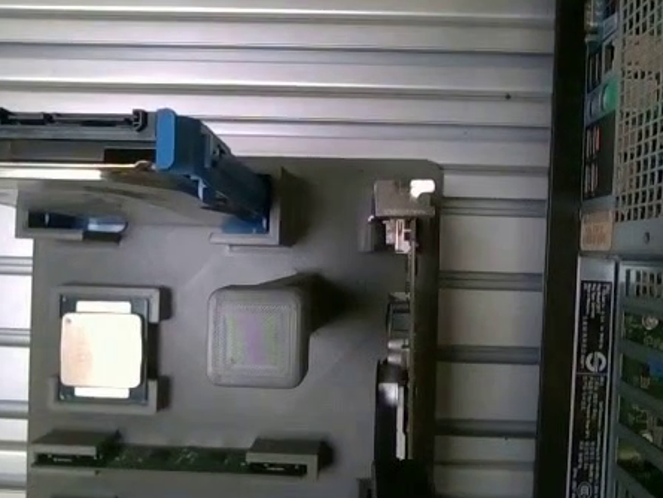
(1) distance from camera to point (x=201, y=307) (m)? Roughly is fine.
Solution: 0.31 m
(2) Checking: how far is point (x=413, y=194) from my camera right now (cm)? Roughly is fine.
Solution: 18 cm
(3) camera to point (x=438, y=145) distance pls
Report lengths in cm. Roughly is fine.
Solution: 31 cm
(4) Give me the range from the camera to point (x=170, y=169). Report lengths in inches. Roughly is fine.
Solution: 6 in
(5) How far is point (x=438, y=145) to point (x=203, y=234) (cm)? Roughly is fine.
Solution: 13 cm
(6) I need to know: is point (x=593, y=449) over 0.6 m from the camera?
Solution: no
